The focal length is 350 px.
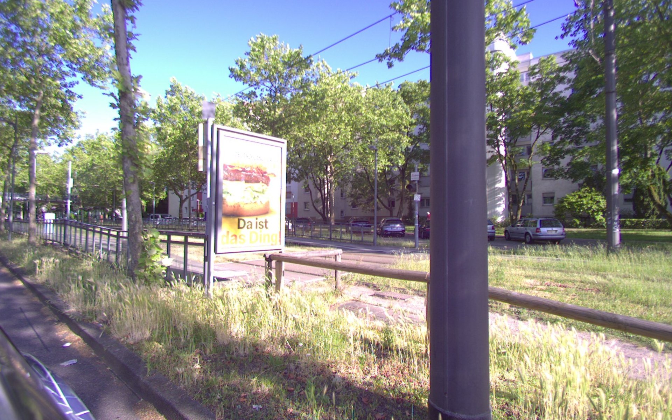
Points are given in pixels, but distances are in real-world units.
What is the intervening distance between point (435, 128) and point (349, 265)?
821 centimetres

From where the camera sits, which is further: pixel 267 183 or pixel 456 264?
pixel 456 264

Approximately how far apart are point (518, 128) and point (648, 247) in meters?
20.6

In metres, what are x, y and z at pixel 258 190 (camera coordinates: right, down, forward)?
(-1.22, -0.30, 5.91)

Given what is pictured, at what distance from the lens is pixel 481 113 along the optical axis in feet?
6.29

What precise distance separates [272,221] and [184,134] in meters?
25.0

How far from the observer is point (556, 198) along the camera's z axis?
37.4 metres

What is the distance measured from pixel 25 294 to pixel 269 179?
522 cm

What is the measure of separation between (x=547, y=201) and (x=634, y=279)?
35306mm

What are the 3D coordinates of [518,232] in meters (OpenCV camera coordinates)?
(11.35, 1.42, 21.16)

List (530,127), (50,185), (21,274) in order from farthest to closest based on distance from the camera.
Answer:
(50,185)
(530,127)
(21,274)

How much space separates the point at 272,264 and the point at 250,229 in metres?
4.57

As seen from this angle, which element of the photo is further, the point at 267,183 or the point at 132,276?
the point at 132,276

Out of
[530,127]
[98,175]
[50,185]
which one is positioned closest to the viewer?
[530,127]

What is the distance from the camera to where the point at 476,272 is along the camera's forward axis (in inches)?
314

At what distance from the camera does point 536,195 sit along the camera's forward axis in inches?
1516

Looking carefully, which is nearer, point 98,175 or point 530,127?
point 530,127

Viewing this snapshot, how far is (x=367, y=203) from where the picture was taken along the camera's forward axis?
50.0 metres

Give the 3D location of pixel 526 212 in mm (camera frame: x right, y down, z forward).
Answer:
(21913, 426, 39015)

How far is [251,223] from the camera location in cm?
573

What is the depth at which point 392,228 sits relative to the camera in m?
25.8

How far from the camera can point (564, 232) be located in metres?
18.8

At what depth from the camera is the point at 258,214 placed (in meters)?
5.87
